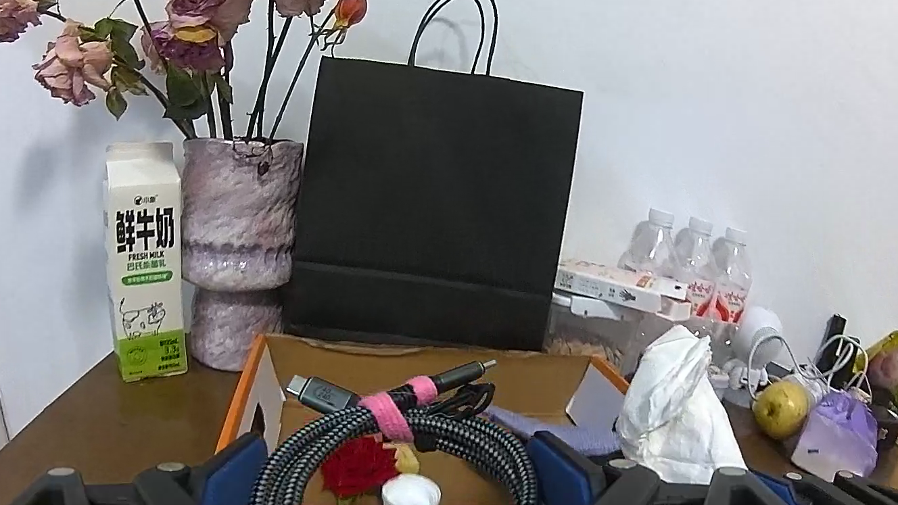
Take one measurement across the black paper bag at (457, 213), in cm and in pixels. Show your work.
Real size ≈ 24.9 cm
Edge pixels: (301, 191), (563, 228)
Size in pixels = √((563 - 301)² + (228 - 191)²) = 265 px
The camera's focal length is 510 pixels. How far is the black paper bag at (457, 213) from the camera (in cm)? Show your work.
Distance = focal length × real size / size in pixels = 510 × 24.9 / 265 = 47.9 cm
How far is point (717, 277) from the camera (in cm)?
55.1
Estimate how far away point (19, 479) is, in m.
0.289
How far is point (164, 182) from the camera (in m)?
0.425
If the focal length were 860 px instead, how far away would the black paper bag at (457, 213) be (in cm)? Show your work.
Distance = focal length × real size / size in pixels = 860 × 24.9 / 265 = 80.8 cm
